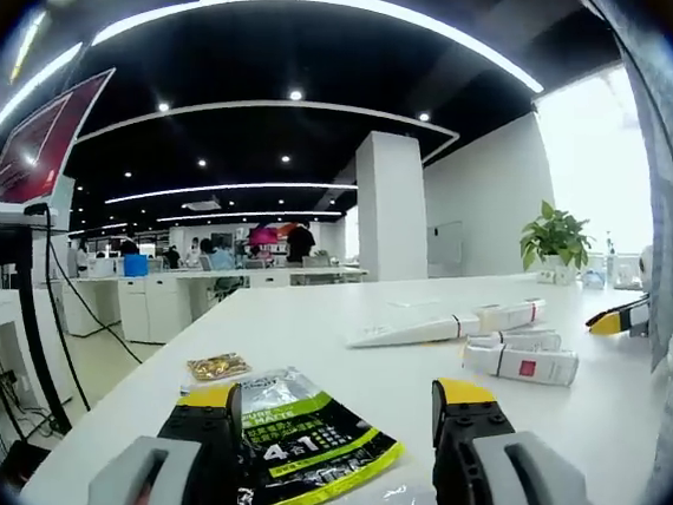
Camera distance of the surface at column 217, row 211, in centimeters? 527.2
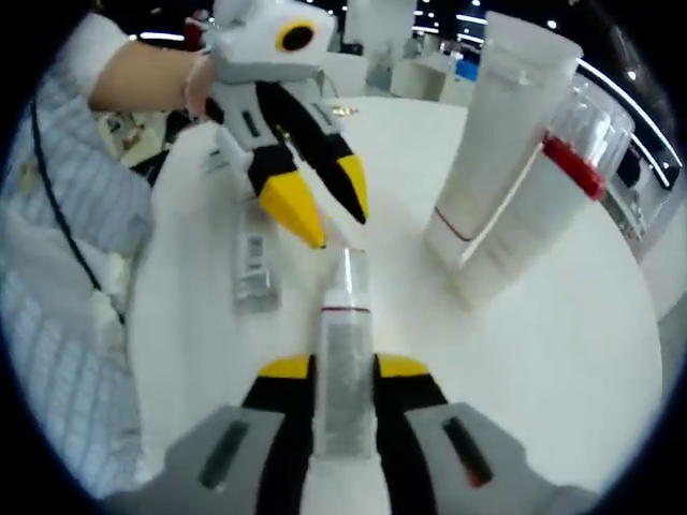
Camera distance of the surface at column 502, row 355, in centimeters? 13.3
